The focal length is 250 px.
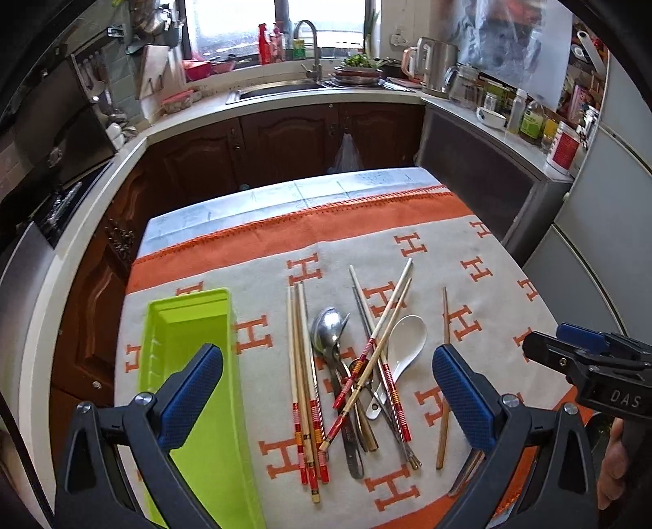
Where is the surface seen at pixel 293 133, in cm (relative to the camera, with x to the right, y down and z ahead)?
(-11.6, -52.5, 80.8)

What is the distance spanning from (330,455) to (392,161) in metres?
1.100

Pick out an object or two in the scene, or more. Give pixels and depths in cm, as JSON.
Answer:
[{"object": "green tray", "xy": [212, 434], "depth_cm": 21.0}]

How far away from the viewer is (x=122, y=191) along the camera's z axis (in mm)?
494

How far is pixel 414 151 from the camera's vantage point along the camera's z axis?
3.222 ft

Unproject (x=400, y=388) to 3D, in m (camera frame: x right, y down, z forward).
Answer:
(0.083, 0.122, 0.245)

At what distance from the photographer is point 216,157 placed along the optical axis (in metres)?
0.780

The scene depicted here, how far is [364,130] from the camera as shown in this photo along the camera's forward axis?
2.832 feet

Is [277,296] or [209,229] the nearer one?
[277,296]

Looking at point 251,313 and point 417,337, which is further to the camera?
point 251,313

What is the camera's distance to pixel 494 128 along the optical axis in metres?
0.582

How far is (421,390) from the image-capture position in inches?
9.55

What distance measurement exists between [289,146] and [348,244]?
2.172 ft

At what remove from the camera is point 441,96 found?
31.43 inches

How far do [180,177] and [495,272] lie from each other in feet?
3.307

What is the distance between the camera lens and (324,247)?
371 millimetres

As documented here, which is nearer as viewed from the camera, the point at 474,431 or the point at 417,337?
the point at 474,431

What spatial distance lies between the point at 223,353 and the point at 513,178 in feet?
2.680
